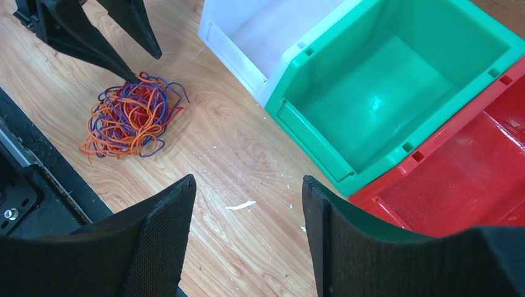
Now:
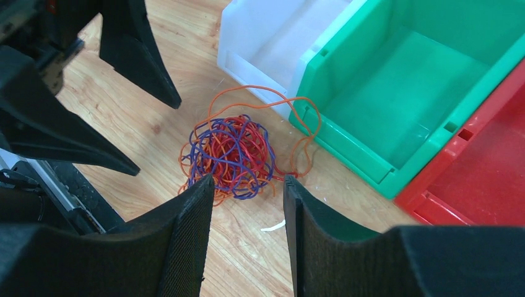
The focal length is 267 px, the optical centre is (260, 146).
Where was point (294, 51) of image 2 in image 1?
[279, 33]
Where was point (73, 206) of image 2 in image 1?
[28, 163]
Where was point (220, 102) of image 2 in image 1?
[196, 74]
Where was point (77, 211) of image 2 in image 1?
[34, 168]
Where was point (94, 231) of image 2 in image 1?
[53, 191]
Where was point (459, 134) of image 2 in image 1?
[413, 155]
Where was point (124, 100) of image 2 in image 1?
hidden
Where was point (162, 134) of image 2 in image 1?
hidden
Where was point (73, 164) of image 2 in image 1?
[28, 117]
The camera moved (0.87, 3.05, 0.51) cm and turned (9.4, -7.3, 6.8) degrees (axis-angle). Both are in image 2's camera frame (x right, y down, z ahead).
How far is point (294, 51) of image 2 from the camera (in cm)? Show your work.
In image 1: (279, 33)
Lens distortion: small
Without the rotation = (279, 33) rotated by (-9.4, 7.3, -6.8) degrees = (301, 77)
Shift in y = 77 - 51 = 26 px
Pixels from centre = 77 - 146 = -69 px
Depth = (focal length × move down - pixels from centre × move ahead) / shift = (267 × 3.05 - (-69) × 0.51) / 26 = (814.35 - (-35.19)) / 26 = 849.54 / 26 = 32.7 cm
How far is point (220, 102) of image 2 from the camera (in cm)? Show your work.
In image 1: (196, 74)
Lens distortion: small
Without the rotation = (196, 74) rotated by (-9.4, 7.3, -6.8) degrees = (227, 126)
Shift in y = 126 - 102 = 24 px
Pixels from centre = 126 - 146 = -20 px
Depth = (focal length × move down - pixels from centre × move ahead) / shift = (267 × 3.05 - (-20) × 0.51) / 24 = (814.35 - (-10.2)) / 24 = 824.55 / 24 = 34.4 cm
